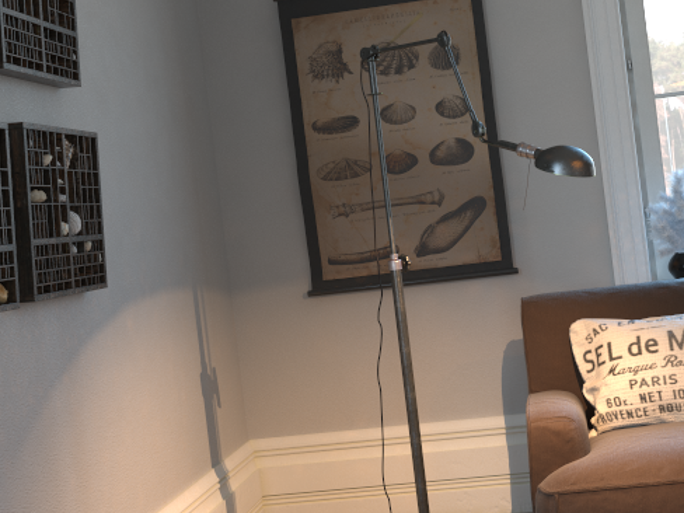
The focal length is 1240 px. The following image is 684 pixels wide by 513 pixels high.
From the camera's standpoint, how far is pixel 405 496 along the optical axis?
183 inches

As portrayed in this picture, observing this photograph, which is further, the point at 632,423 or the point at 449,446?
the point at 449,446

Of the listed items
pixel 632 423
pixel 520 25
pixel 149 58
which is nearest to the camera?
pixel 632 423

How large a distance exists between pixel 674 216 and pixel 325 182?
1.28m

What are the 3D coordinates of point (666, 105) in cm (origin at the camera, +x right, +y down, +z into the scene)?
(119, -55, 450)

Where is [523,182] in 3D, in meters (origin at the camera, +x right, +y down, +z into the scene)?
(0.67, -0.27, 4.56)

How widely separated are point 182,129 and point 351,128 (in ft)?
2.10

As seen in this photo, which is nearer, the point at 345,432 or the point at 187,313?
the point at 187,313

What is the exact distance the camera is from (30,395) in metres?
2.93

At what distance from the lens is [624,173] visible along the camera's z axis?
4476mm

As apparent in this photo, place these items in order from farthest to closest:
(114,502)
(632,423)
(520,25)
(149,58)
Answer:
(520,25)
(149,58)
(632,423)
(114,502)

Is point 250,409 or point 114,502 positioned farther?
point 250,409

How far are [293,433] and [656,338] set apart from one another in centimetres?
159

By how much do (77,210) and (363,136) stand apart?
164 centimetres

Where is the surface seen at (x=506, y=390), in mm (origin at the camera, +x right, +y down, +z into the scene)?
(611, 495, 4601)

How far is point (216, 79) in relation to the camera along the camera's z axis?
473 centimetres

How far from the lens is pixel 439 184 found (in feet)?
15.0

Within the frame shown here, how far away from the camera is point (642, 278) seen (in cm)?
449

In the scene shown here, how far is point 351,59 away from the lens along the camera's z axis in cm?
460

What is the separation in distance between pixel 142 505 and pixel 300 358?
126 centimetres

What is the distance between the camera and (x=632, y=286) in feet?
13.0

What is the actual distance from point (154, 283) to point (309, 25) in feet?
4.17

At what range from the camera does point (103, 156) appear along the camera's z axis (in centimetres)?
357
